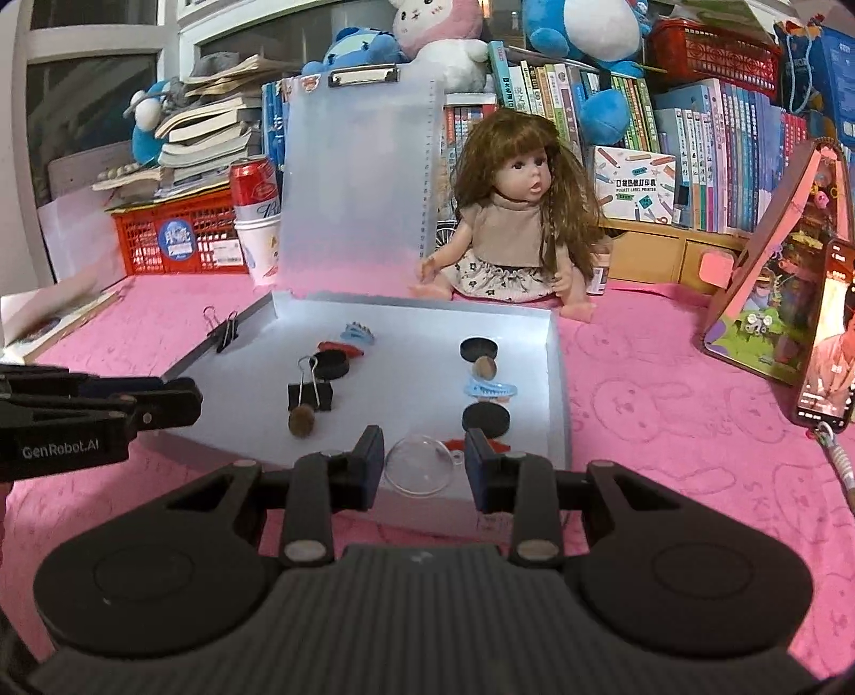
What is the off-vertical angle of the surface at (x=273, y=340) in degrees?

89

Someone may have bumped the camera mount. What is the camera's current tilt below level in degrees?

31

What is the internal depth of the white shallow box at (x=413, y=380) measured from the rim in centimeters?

2.9

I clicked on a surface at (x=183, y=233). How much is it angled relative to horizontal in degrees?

88

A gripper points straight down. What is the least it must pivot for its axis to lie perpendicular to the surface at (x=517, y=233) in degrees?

84

